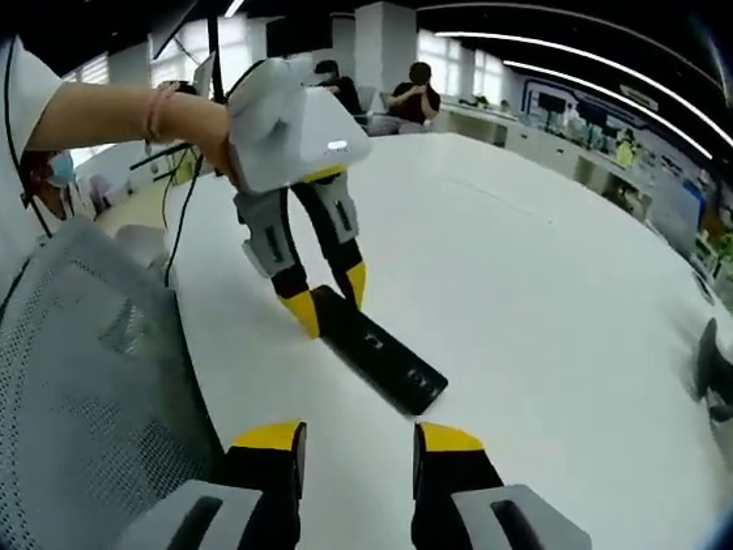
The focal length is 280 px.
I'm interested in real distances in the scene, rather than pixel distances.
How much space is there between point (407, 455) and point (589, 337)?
24.9 cm

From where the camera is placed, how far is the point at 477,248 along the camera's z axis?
1.170 ft

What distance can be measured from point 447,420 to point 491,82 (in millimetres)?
5830

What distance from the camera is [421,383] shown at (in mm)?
188

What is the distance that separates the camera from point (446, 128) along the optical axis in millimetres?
2591

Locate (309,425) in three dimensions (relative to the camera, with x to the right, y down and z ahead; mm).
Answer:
(-41, 108, 175)

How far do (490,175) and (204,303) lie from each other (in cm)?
68.6

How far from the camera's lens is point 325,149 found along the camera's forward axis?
5.08 inches

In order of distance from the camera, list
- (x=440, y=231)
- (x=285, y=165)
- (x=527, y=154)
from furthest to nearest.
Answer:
(x=527, y=154)
(x=440, y=231)
(x=285, y=165)

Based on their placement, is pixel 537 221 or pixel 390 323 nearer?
pixel 390 323

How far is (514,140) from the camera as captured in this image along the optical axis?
2.112m

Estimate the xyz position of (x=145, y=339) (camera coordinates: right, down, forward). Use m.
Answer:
(-0.224, 0.062, 0.209)

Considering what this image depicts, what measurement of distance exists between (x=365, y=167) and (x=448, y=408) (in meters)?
0.549

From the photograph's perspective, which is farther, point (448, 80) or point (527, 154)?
point (448, 80)

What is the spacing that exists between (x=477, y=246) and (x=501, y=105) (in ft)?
18.135

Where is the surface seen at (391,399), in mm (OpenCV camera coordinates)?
(19, 94, 194)

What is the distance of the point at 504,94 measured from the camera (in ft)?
13.286

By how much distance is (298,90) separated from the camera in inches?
4.61

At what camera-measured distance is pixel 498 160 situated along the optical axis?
31.15 inches

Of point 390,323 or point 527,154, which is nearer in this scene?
point 390,323

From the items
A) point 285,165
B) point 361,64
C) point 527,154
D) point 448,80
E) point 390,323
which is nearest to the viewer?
point 285,165

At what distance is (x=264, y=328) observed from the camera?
9.57 inches

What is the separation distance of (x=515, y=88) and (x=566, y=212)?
554.3 centimetres
